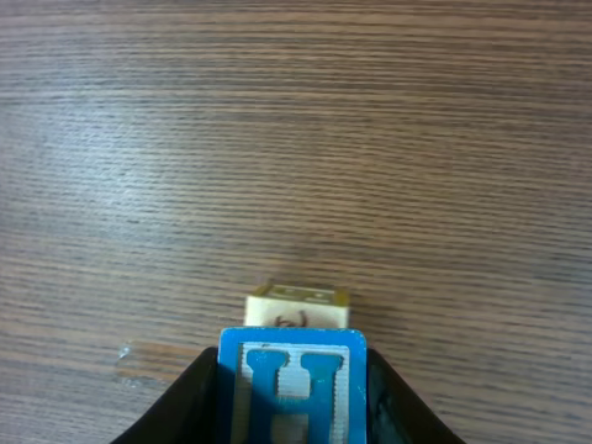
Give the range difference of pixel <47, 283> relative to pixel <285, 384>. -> 7.3 cm
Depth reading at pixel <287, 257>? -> 14.6 cm
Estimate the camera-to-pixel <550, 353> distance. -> 13.6 cm
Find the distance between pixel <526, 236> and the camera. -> 13.7 cm
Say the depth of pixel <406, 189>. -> 14.1 cm
